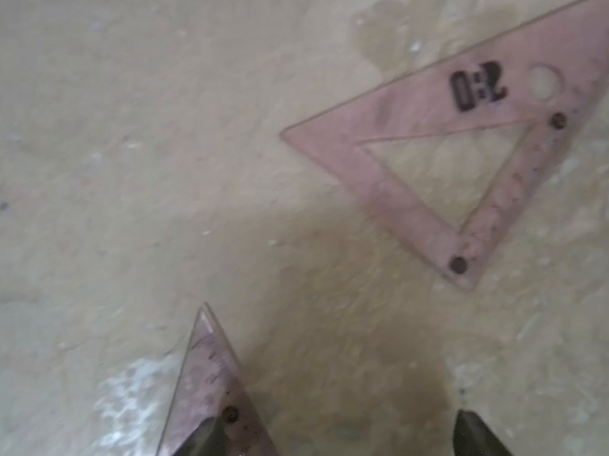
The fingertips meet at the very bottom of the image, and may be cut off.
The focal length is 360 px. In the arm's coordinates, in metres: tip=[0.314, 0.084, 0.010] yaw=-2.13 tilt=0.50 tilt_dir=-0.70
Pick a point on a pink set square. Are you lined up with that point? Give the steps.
Pink set square: pixel (217, 374)
Where the gripper would land: (339, 427)
Error right in the image ≈ -0.034 m
Error up in the image ≈ 0.014 m
Image right, in the arm's axes = (cos(yaw), sin(yaw)) = (cos(-2.13), sin(-2.13)) = (-0.531, -0.848)
Image up, in the arm's axes = (-sin(yaw), cos(yaw)) = (0.848, -0.531)
Move = error right × image right + error up × image up = -0.034 × (-0.531, -0.848) + 0.014 × (0.848, -0.531) = (0.030, 0.021) m
Goal = tip + move = (0.314, 0.084) + (0.030, 0.021) = (0.344, 0.105) m
Length of the move = √(0.030² + 0.021²) = 0.037 m
Lined up (within 0.02 m)? 0.037 ≥ 0.02, so no
